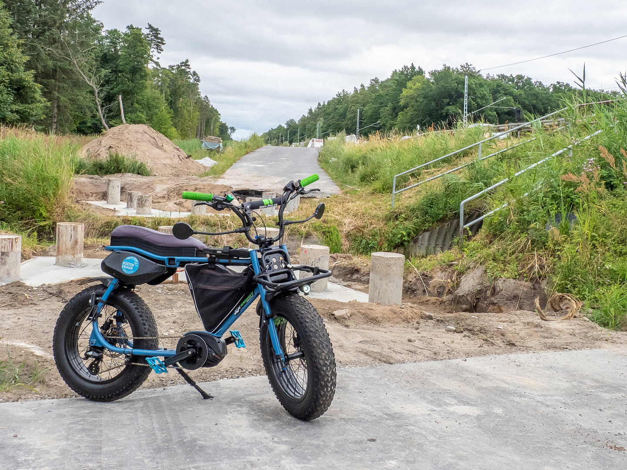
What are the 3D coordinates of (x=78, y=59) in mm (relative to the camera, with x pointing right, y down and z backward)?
(-16612, -12403, -36413)

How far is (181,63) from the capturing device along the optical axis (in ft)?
227

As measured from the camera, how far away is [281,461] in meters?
2.23

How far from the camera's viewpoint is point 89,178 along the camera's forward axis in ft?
47.7

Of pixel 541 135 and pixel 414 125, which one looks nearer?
pixel 541 135

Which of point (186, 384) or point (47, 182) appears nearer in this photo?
point (186, 384)

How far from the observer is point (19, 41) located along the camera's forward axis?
29.1m

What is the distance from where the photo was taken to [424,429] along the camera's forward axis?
259cm

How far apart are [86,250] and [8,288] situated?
299 centimetres

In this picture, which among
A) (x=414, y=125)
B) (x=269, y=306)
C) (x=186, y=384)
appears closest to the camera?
(x=269, y=306)

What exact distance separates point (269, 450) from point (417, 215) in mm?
7376

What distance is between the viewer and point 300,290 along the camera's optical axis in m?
2.72

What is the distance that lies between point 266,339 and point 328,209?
8.19 meters

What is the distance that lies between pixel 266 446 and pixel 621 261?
4.66m

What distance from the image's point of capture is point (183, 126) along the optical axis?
235 ft

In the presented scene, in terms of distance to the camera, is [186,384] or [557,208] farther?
[557,208]

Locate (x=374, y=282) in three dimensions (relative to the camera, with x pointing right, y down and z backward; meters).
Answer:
(0.74, 0.58, -6.19)

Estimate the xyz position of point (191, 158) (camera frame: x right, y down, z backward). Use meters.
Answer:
(-5.26, -3.30, -22.09)

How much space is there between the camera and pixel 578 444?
8.10ft

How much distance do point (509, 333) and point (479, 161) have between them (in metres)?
5.39

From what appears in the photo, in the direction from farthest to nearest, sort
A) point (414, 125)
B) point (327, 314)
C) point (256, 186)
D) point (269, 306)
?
point (414, 125)
point (256, 186)
point (327, 314)
point (269, 306)

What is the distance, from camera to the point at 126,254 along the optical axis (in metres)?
2.97

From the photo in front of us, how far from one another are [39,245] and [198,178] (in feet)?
29.3
